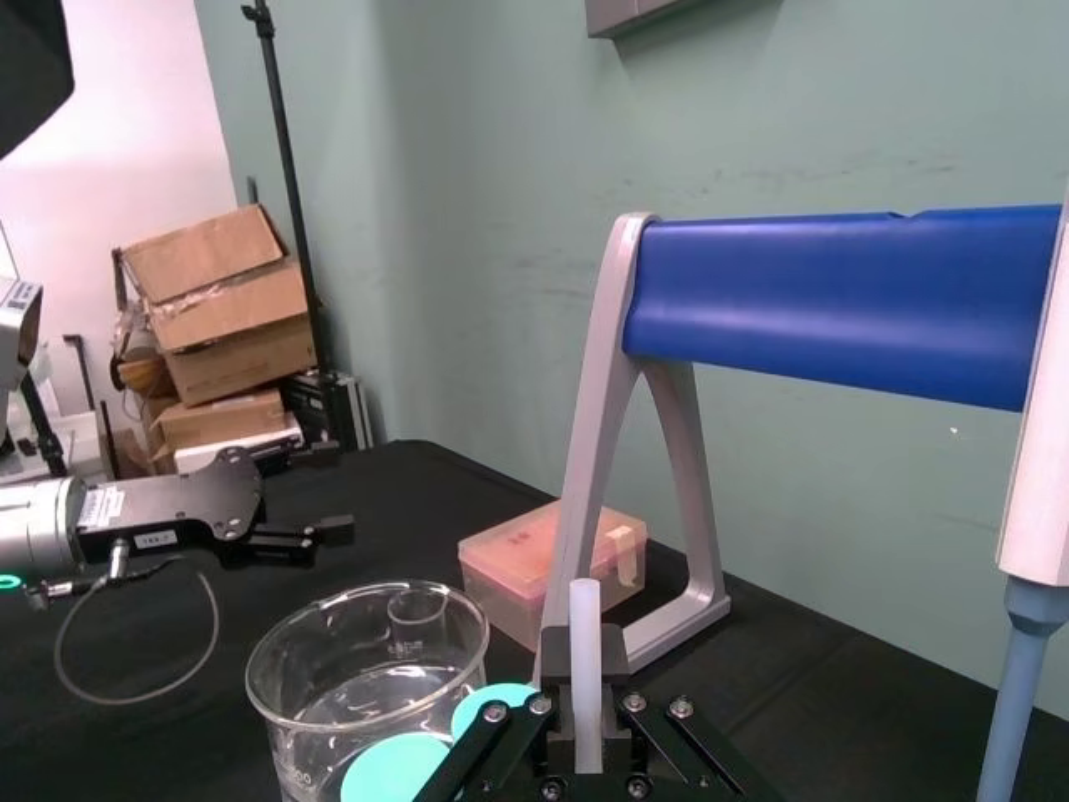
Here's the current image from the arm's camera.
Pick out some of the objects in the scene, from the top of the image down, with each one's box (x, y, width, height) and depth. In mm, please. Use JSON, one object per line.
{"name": "cardboard box", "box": [122, 206, 194, 200], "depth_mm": 1648}
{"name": "pipette stand", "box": [543, 214, 187, 458], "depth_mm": 344}
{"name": "black metal pole", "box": [20, 369, 47, 109], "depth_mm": 985}
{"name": "cardboard box", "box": [152, 389, 132, 64], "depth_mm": 1611}
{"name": "cardboard box", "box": [142, 396, 38, 79], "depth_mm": 1636}
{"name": "cardboard box", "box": [174, 413, 130, 60], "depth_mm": 1585}
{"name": "cardboard box", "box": [114, 428, 41, 52], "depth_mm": 2265}
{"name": "clear plastic box", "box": [459, 501, 189, 151], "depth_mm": 441}
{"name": "clear glass beaker", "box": [246, 580, 243, 222], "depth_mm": 303}
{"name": "turquoise round disc", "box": [451, 683, 87, 61], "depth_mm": 222}
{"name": "turquoise round disc", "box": [341, 733, 107, 69], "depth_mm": 196}

